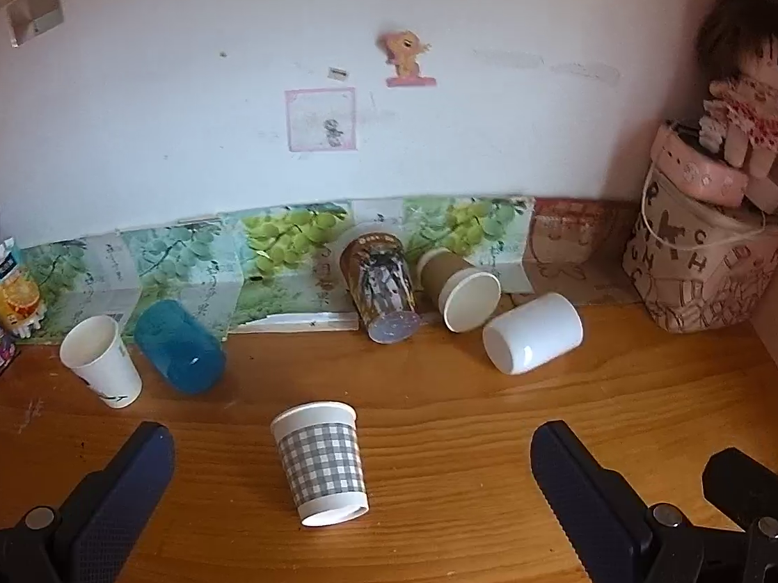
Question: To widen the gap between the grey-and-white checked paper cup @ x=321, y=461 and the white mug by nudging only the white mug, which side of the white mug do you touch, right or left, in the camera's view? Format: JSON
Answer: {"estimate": "left"}

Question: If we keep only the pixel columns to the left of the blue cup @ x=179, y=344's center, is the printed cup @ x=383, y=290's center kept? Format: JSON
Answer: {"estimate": "no"}

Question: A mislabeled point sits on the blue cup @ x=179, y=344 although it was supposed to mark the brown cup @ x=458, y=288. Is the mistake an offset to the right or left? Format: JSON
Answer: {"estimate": "left"}

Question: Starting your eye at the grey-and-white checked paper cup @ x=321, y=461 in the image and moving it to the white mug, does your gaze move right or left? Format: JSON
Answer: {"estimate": "right"}

